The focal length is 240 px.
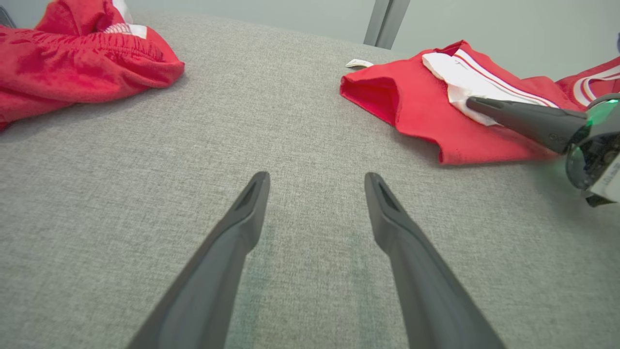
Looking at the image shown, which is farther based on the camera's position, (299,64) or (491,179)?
(299,64)

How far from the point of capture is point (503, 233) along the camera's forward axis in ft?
0.482

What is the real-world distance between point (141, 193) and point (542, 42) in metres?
0.883

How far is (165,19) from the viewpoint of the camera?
28.3 centimetres

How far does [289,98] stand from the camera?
20.1cm

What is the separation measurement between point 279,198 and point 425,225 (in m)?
0.090

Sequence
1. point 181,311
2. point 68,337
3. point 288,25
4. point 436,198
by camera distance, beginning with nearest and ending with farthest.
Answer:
1. point 181,311
2. point 68,337
3. point 436,198
4. point 288,25

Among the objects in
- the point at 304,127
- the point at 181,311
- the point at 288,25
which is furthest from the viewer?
the point at 288,25

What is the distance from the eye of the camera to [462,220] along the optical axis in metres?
0.148

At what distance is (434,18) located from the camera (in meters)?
0.553

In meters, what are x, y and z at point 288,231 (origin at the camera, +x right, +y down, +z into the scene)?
(-0.012, 0.035, 0.129)

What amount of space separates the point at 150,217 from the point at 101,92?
9.8cm

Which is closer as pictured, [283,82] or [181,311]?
[181,311]

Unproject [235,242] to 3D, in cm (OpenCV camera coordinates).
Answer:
(-2.2, 2.3, 7.0)

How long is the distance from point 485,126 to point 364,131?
112 mm

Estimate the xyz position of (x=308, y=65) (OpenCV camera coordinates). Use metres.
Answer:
(-0.002, -0.106, 0.246)

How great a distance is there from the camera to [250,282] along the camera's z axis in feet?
0.370

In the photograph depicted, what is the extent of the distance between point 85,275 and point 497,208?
0.240 meters

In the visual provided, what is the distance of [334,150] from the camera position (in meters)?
0.170

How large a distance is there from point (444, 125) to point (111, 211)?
0.237 m

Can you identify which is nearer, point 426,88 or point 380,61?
point 426,88

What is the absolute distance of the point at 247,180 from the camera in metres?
0.145

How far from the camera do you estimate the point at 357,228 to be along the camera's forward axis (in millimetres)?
136
